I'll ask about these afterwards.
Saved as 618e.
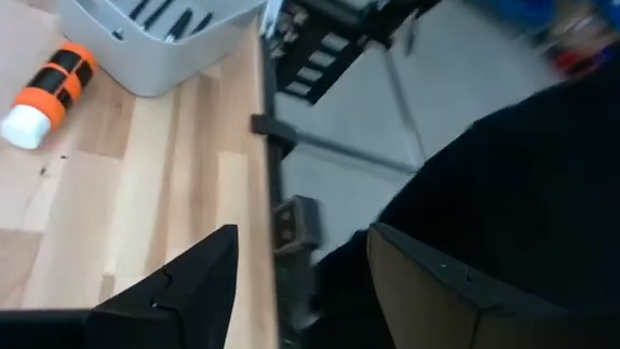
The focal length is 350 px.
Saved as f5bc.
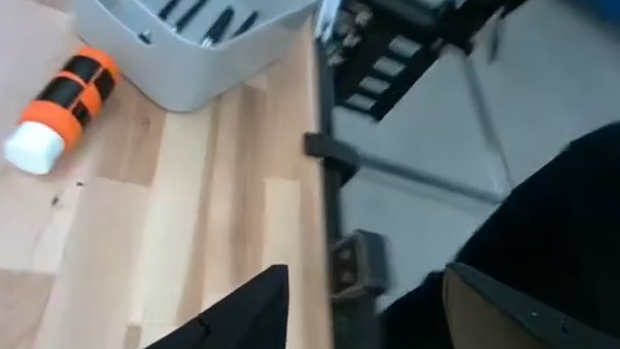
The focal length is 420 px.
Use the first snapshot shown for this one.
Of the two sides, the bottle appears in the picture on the left.
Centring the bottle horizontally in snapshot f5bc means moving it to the right.
